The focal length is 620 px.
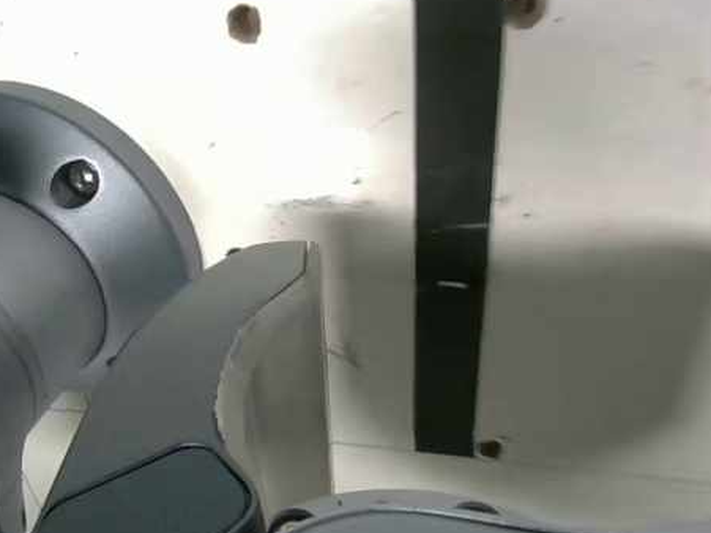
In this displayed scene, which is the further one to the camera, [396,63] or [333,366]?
[333,366]

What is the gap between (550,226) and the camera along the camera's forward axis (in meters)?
0.16

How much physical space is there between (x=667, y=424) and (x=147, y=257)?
0.16m

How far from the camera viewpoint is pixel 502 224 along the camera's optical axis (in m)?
0.17

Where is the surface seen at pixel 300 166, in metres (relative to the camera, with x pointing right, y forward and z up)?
(-0.015, 0.165, 0.026)

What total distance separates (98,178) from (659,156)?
5.52 inches

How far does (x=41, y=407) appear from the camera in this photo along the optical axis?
5.85 inches

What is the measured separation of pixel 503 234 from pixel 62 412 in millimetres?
181

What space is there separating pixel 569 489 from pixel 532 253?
9.3 cm

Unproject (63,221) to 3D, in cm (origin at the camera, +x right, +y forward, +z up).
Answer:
(-7.8, 15.9, 1.2)

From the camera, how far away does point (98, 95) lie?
164 millimetres

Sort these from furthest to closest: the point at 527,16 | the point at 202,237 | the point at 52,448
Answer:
the point at 52,448 > the point at 202,237 > the point at 527,16

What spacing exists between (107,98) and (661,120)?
0.14 metres

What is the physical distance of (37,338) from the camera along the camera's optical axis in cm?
14.3

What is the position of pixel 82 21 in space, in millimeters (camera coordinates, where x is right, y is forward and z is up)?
(-69, 154, 62)

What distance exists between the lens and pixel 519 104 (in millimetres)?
149

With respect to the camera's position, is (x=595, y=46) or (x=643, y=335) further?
(x=643, y=335)

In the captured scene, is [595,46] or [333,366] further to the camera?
[333,366]

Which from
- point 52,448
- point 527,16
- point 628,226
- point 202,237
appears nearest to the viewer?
point 527,16

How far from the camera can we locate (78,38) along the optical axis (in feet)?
0.52

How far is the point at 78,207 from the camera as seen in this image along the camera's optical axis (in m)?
0.16

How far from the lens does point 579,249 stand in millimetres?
165

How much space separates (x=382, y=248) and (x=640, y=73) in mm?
74
